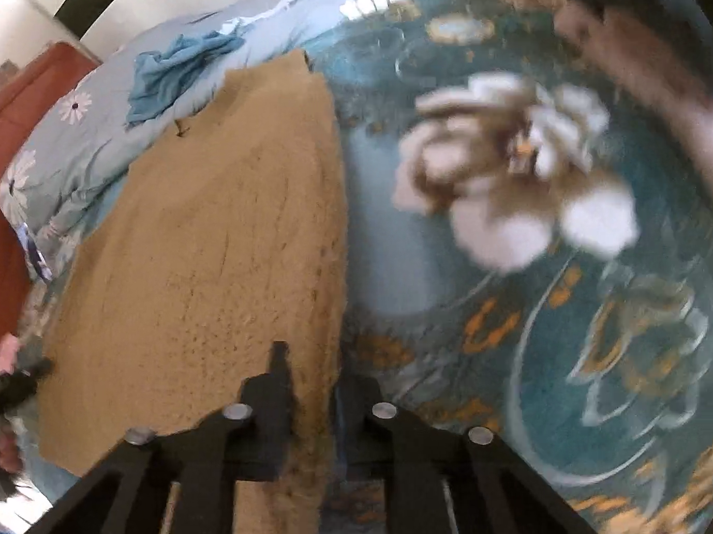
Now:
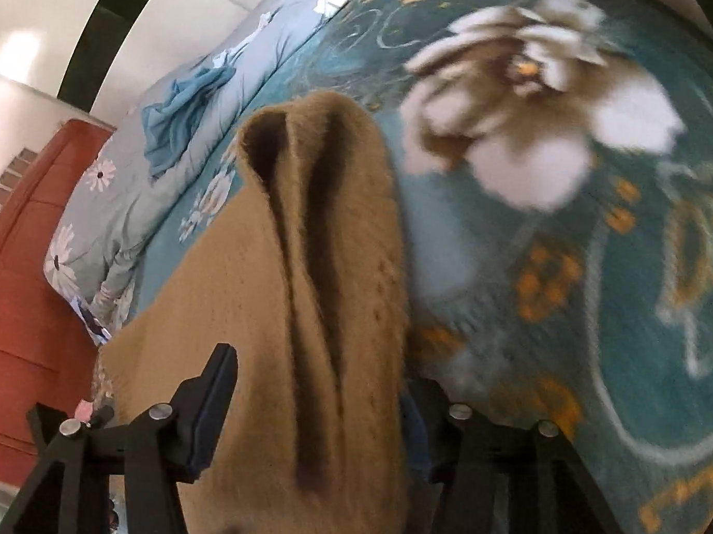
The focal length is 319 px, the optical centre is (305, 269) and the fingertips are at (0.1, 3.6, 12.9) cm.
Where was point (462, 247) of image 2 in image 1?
[427, 281]
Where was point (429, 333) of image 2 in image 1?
[382, 340]
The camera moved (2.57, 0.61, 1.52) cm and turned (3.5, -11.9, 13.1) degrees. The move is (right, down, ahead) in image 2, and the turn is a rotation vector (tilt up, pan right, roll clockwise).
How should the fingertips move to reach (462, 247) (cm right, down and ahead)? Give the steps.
In image 1: (427, 281)
Lens distortion: too large to triangulate
Estimated depth ≈ 11.1 cm
Right of the camera ≈ 6.0 cm
Down from the camera ≈ -0.8 cm
Offset = (right, down, depth) - fingertips = (6.0, -0.8, 11.1) - (0.1, 3.6, 12.9) = (5.9, -4.4, -1.8) cm
Between the fingers? no
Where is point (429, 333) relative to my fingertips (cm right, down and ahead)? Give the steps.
In image 1: (382, 340)
Lens distortion: small
Without the rotation = (382, 340) rotated by (-3.5, 11.9, -13.1) degrees = (477, 338)
Disparity in x = 477 - 429 = 48 px
Pixels from centre = 477 - 305 = 172 px
Depth = (focal length * move right - pixels from centre * move ahead) / disparity = (319 * 2.57 - 172 * 1.52) / 48 = (819.83 - 261.44) / 48 = 558.39 / 48 = 11.6 cm
Right of the camera ≈ 4.9 cm
Down from the camera ≈ 2.5 cm
Offset = (right, down, depth) - fingertips = (4.9, 2.5, 11.6) - (0.1, 3.6, 12.9) = (4.8, -1.1, -1.3) cm
Between the fingers? maybe
